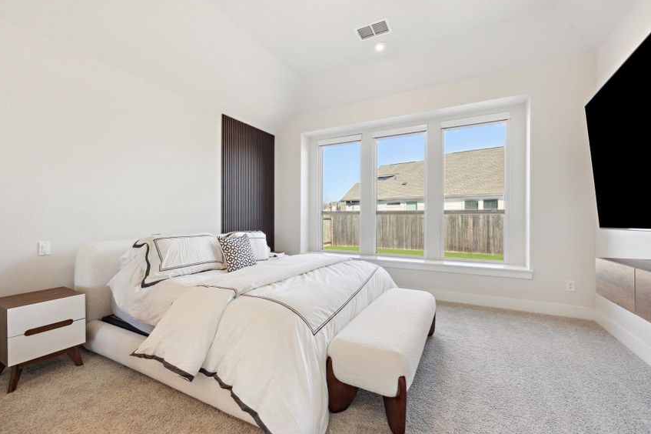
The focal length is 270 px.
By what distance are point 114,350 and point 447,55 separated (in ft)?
14.1

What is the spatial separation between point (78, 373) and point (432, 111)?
4321 millimetres

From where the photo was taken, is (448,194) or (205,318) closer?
(205,318)

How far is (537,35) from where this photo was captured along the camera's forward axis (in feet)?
9.45

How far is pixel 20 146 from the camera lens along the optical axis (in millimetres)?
2090

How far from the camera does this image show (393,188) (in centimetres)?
420

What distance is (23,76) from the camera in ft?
6.94

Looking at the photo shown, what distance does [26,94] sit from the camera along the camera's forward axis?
2.13 m

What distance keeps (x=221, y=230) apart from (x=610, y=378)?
12.9ft

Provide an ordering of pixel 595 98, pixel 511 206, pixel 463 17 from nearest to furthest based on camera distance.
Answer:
pixel 595 98 < pixel 463 17 < pixel 511 206

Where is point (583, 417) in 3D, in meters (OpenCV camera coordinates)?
(1.39, 1.08, 1.45)

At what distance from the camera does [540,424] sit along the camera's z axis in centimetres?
140

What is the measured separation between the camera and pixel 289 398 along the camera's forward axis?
1.18 meters

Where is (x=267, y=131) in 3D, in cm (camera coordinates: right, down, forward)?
(-94, -140, 455)

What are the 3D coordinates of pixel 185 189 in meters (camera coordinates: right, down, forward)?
(-1.66, -0.32, 3.29)

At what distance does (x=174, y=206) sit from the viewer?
10.4 ft

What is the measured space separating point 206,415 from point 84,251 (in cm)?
174

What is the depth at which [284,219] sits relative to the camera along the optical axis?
4667mm

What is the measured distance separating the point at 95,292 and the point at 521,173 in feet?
15.1

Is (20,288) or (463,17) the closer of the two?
(20,288)

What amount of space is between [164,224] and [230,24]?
223cm

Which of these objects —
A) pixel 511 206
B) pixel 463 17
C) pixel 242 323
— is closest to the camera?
pixel 242 323

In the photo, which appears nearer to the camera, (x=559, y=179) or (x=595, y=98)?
(x=595, y=98)
